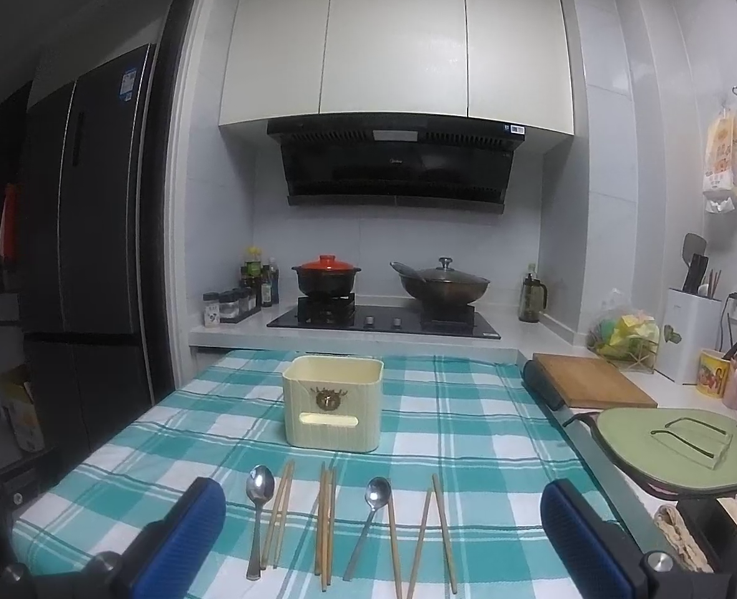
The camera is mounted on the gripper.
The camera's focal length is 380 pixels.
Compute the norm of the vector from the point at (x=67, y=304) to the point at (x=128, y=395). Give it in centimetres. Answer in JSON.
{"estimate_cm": 44.9}
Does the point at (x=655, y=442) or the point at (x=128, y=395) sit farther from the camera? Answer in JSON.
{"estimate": "point at (x=128, y=395)"}
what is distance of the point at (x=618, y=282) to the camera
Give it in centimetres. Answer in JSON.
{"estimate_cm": 104.8}
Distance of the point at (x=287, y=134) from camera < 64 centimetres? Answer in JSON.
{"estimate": false}
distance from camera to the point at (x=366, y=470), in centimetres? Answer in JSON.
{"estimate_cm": 53.9}
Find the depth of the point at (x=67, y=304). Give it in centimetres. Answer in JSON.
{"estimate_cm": 113.6}
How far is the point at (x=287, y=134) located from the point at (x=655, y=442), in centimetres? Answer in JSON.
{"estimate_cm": 135.1}
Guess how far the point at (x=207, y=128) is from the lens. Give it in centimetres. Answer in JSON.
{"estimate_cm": 116.3}
